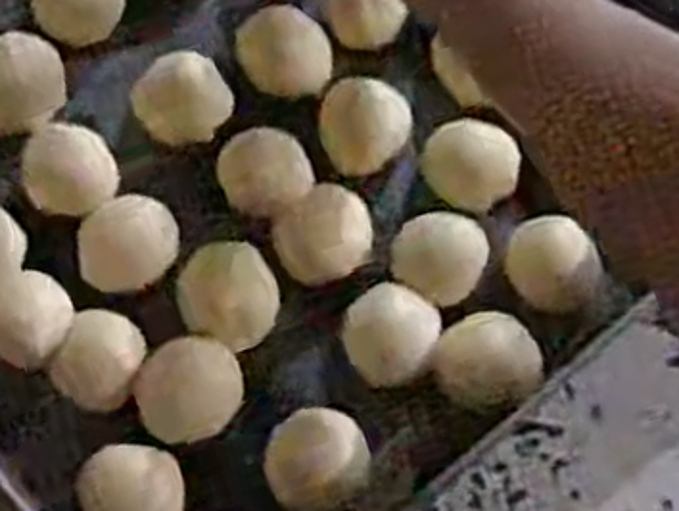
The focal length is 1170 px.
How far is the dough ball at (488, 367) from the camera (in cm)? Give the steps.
Endpoints: (432, 363), (545, 363)
Actual span ~ 5.5 cm
Span in the image = 545 - 432 = 113 px
Distance from the camera = focal length * actual span / span in the image = 1170 * 5.5 / 113 = 56.9 cm
